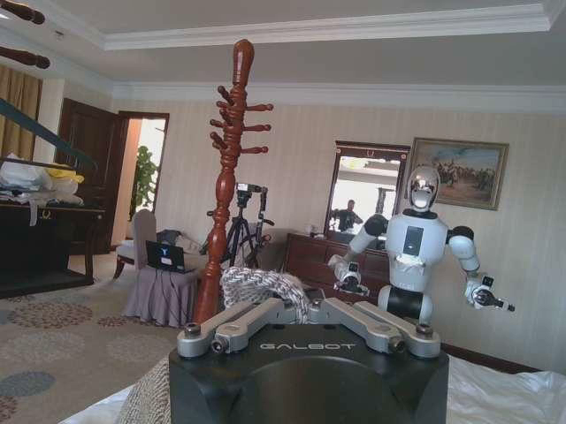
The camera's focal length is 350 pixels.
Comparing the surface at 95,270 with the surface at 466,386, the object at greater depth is the surface at 95,270.
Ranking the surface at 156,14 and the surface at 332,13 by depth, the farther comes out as the surface at 156,14.
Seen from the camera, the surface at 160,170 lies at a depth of 4.7 metres.
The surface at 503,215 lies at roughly 3.1 metres from the camera.
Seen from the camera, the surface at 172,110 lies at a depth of 4.7 metres.
